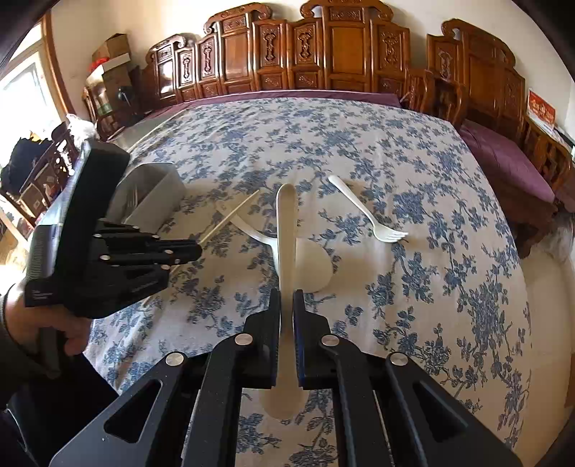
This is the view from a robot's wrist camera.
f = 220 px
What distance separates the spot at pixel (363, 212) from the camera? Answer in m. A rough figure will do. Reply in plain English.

The spot at pixel (363, 212) sits 0.26 m from the camera.

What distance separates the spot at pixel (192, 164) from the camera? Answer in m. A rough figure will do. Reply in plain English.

The spot at pixel (192, 164) sits 0.39 m from the camera.

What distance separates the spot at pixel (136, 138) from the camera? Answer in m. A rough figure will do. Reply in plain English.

The spot at pixel (136, 138) sits 0.63 m from the camera.

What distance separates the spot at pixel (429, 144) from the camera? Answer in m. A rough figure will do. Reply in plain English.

The spot at pixel (429, 144) sits 0.37 m from the camera.

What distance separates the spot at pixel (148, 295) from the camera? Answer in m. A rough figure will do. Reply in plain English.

The spot at pixel (148, 295) sits 0.13 m from the camera.

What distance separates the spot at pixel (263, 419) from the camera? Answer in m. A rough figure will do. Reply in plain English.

The spot at pixel (263, 419) sits 0.14 m from the camera.

